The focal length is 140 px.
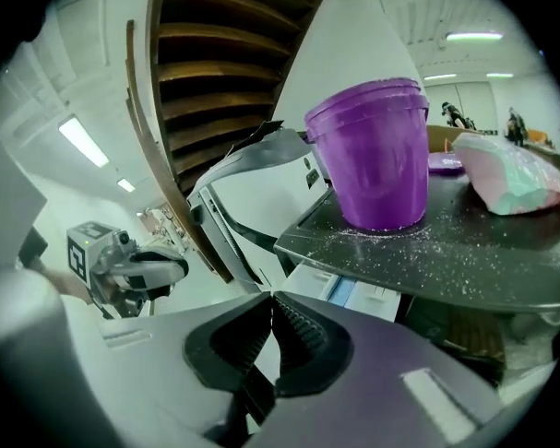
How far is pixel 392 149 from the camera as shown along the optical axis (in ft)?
0.345

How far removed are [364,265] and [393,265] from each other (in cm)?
3.0

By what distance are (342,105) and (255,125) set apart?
65.00 inches

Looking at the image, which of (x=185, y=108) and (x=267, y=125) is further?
(x=185, y=108)

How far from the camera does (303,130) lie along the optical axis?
52.72 inches

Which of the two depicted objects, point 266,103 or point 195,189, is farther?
point 266,103

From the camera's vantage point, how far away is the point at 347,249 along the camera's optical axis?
163 millimetres

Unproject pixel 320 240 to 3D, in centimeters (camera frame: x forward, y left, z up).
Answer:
(19.9, -6.0, -2.4)

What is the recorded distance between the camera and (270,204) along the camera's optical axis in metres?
0.451

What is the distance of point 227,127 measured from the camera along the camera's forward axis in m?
1.158

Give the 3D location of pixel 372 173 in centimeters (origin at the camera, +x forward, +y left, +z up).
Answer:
(13.1, -10.0, 5.5)

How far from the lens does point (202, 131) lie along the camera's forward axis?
39.65 inches

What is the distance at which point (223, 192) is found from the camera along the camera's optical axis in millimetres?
476

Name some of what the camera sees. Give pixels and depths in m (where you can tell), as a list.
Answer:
- pale bag (512,176)
- purple tub (375,158): 0.119 m

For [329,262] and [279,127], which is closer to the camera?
[329,262]

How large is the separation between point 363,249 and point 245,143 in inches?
22.63

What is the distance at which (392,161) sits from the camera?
11.2cm

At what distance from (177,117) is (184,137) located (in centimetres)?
21.6
